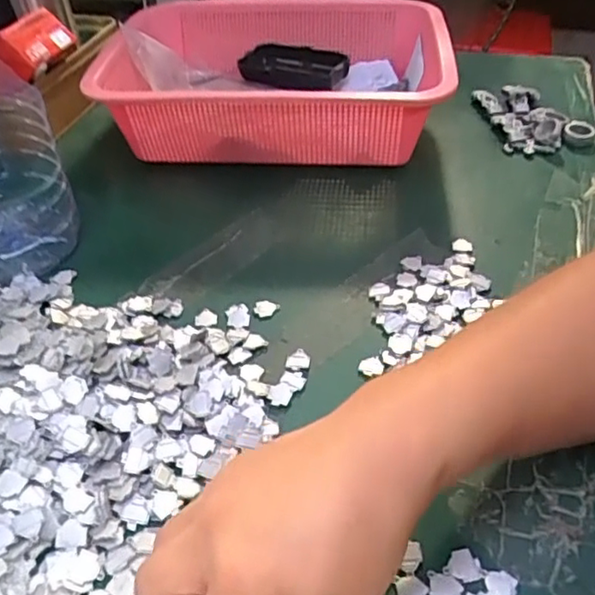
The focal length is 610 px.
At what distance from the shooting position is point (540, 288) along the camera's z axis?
301 mm

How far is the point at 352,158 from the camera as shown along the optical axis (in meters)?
0.514

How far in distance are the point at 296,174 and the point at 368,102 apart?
0.100 metres

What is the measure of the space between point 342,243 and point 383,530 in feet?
0.900

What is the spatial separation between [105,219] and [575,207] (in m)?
0.373

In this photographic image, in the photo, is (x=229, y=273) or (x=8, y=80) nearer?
(x=229, y=273)

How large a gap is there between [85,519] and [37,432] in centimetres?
5.3

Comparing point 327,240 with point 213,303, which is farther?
point 327,240

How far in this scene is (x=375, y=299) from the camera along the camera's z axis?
408mm

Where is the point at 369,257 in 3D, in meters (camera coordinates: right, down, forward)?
(0.052, -0.029, 0.444)

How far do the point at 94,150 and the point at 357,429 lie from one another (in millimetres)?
428

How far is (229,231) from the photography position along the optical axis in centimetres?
46.5

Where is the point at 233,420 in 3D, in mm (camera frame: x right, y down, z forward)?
(-35, 67, 333)

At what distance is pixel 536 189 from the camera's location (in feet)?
1.671

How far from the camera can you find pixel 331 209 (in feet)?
1.603

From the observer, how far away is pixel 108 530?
29.6 cm

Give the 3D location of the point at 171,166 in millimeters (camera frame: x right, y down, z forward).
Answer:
(-111, -115, 533)

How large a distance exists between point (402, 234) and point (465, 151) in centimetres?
13.6

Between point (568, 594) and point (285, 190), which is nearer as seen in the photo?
point (568, 594)

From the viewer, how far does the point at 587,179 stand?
0.512 metres

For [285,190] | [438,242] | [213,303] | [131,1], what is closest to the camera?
[213,303]

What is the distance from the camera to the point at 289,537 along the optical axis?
212mm

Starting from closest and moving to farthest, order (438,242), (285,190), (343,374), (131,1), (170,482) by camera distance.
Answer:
(170,482) → (343,374) → (438,242) → (285,190) → (131,1)
